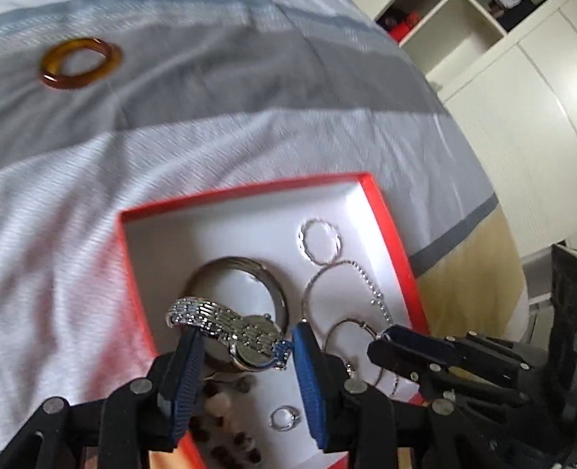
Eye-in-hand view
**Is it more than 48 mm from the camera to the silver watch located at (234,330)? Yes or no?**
Yes.

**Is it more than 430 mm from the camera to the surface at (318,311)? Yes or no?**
No.

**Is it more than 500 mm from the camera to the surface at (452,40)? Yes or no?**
Yes.

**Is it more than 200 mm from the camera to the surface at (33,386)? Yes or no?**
No.

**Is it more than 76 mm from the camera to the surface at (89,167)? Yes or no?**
Yes.

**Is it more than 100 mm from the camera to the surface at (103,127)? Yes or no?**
Yes.

